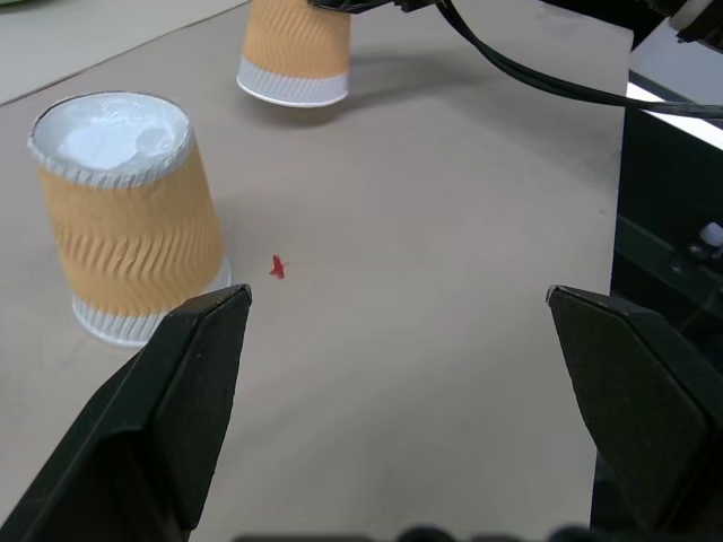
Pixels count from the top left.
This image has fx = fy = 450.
(1) Given 0.2 meters, is the point at (175,405) nearer the camera than that?
Solution: yes
(2) How far from the point at (572,243) is the point at (343,61)?
Solution: 0.203 meters
(3) Work out how far the point at (434,374) is from the camera's viewpoint.
Solution: 0.208 meters
(4) Along the viewing direction, how far away is the point at (343,61)?
Solution: 0.320 meters
(5) Estimate the camera's range to the point at (329,517).
Solution: 0.159 meters
(6) How far is the point at (151,164) from me, looking through this camera?
Solution: 0.153 meters
(7) Looking at this photo, is the point at (694,248) or the point at (572,243) farther from where the picture was taken?
Solution: the point at (694,248)
